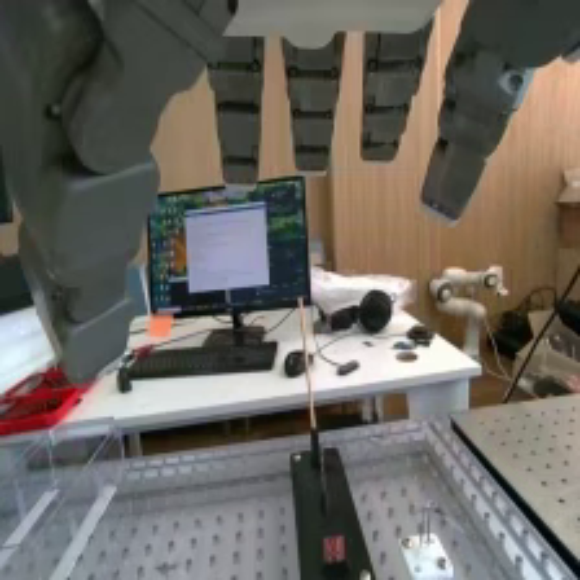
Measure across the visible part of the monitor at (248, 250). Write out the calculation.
Real span ≈ 52.9 cm
Edge pixels: (151, 256), (306, 247)
Apparent span = √((306 − 151)² + (256 − 247)²) = 155 px
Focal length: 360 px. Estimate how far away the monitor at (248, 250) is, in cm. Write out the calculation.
Distance from the camera = focal length × real span / apparent span = 360 × 52.9 / 155 = 122.9 cm
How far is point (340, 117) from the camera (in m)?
2.664
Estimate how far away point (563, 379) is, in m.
1.985
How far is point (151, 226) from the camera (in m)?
1.209
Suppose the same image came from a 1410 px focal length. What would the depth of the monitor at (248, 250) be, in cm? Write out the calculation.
Distance from the camera = focal length × real span / apparent span = 1410 × 52.9 / 155 = 481.2 cm
